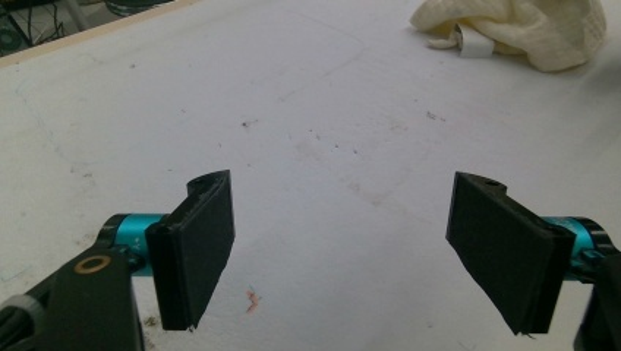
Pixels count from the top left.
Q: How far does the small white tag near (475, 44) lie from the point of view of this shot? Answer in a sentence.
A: That's 0.305 m.
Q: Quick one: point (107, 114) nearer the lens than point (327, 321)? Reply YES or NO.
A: NO.
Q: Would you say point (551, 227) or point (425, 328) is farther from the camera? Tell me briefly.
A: Probably point (425, 328).
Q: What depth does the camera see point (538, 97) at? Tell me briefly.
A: 0.267 m or so.
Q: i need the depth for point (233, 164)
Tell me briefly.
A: Approximately 0.223 m.
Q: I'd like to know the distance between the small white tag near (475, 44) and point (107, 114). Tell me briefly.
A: About 0.340 m apart.
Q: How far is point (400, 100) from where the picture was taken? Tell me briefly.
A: 0.267 m.
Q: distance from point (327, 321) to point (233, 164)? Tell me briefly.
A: Close to 0.122 m.
